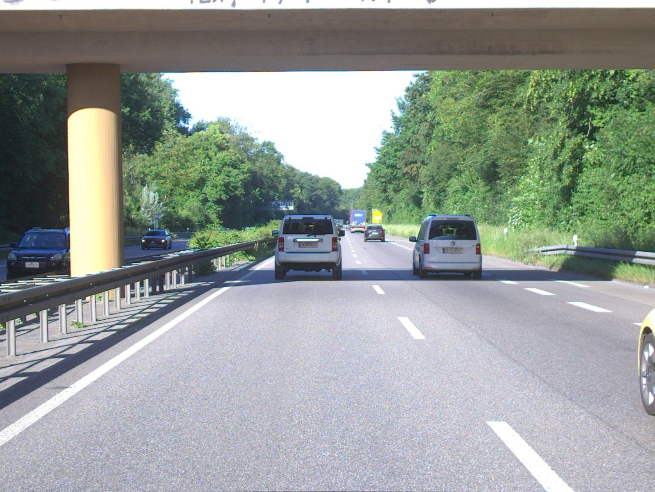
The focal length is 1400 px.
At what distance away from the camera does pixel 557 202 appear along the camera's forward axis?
70006 millimetres

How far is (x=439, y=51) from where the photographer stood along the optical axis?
2789cm

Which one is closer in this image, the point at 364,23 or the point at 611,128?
the point at 364,23

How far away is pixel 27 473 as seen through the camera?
27.8 ft

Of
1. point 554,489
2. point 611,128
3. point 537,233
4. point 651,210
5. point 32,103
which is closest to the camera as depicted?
point 554,489

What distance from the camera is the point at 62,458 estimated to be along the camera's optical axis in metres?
9.05

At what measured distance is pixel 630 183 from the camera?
173 ft

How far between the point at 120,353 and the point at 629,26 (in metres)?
15.3

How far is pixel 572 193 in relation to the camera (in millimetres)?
66637

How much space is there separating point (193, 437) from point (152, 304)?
1605cm

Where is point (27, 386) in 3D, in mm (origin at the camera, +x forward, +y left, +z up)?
(13046, 2793, -1296)

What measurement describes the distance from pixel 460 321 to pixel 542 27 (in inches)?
331

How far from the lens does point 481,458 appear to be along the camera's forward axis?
360 inches

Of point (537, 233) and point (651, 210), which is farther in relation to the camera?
point (537, 233)

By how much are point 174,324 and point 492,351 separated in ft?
19.3

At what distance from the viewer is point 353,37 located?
2774cm

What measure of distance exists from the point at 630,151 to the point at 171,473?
4531 cm

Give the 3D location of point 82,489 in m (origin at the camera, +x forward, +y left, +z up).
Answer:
(8.05, 1.40, -1.39)

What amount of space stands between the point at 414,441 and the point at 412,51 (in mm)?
18727

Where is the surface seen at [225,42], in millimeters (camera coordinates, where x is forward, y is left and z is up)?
(27575, 1999, 3963)

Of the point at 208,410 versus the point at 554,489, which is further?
the point at 208,410

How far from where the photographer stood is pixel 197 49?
27.6 metres

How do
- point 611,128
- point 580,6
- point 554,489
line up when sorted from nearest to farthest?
1. point 554,489
2. point 580,6
3. point 611,128
